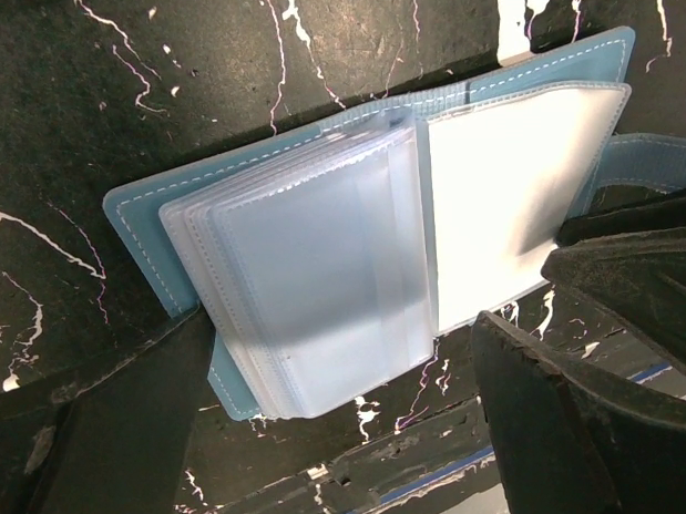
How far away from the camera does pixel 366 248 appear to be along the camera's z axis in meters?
0.14

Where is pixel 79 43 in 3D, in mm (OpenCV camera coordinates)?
(-55, -45, 99)

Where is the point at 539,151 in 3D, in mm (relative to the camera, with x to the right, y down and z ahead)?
(65, -35, 157)

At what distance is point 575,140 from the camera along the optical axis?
0.16 m

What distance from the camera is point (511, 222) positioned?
0.17 metres

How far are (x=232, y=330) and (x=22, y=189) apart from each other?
0.210 ft

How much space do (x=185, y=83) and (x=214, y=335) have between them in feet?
0.25

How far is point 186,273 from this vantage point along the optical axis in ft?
0.45

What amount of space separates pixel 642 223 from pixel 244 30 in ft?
0.49

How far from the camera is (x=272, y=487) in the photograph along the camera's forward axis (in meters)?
0.23

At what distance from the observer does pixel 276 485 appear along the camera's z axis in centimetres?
23.2

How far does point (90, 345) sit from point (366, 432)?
137 millimetres

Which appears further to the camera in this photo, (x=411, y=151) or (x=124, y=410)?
(x=411, y=151)

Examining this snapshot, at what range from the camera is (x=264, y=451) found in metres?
0.21

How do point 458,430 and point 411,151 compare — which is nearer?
point 411,151

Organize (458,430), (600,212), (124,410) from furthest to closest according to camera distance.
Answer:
(458,430) → (600,212) → (124,410)

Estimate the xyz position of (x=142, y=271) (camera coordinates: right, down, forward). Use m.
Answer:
(-0.057, 0.004, 0.135)

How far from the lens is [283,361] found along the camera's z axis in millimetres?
152

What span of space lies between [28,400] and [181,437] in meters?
0.05

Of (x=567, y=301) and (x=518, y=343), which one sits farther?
(x=567, y=301)

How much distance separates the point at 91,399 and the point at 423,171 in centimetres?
10.1

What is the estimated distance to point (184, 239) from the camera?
0.12 meters

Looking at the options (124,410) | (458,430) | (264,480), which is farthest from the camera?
(458,430)
